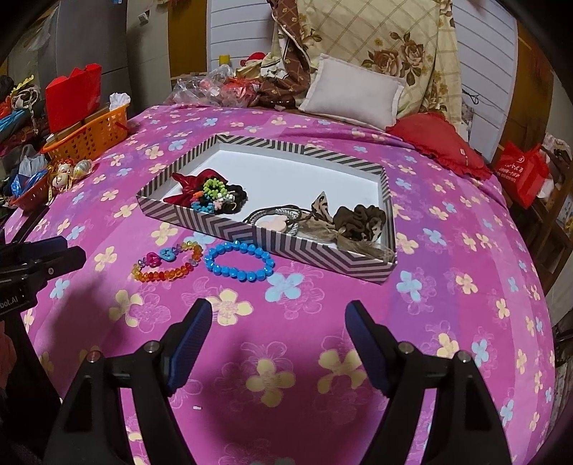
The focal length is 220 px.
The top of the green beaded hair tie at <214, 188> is 31 millimetres above the bed.
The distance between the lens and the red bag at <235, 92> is 784 millimetres.
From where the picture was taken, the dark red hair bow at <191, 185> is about 288 millimetres away.
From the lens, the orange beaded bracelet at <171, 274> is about 208 millimetres away.
